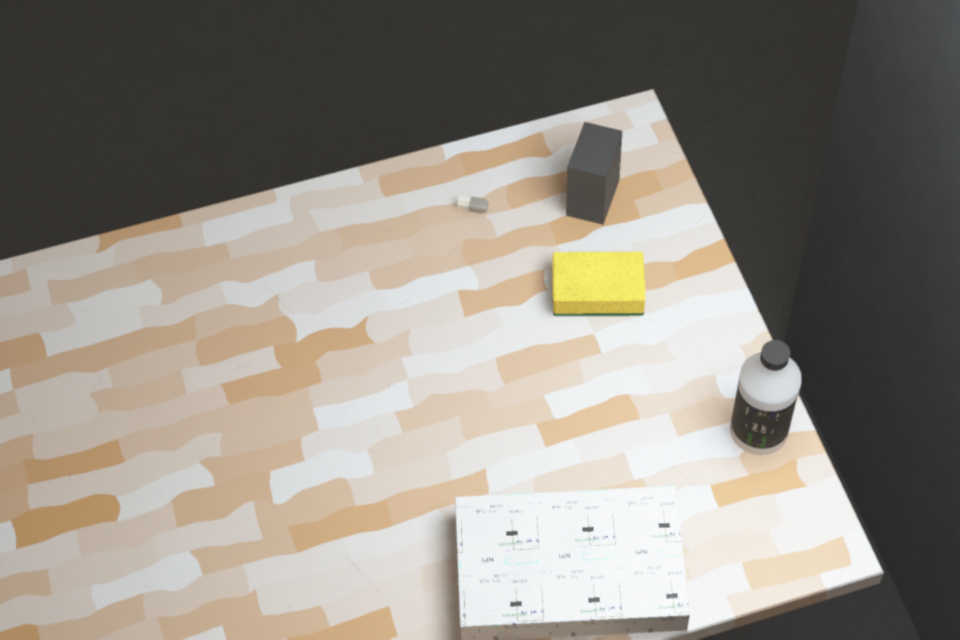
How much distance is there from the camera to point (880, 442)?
262.5 cm

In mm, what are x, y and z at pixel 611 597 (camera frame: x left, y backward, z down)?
(-137, -1840, 288)

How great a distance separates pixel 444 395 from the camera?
2.026 m

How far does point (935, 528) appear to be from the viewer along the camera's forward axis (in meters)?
2.500

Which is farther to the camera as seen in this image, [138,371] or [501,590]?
[138,371]

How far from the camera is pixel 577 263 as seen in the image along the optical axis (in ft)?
6.809

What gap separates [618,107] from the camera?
7.371 feet

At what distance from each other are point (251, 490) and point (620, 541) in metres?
0.415

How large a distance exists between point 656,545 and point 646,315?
0.319 metres

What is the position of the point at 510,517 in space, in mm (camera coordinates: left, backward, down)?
(-33, -1893, 211)

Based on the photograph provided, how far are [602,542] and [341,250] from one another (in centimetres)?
51.0

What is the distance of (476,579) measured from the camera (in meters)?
1.856

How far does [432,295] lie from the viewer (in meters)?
2.100

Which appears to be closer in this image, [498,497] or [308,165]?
[498,497]

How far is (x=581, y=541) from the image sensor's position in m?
1.876

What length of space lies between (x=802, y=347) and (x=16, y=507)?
1.380m

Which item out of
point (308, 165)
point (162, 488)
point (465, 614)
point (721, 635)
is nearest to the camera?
point (465, 614)
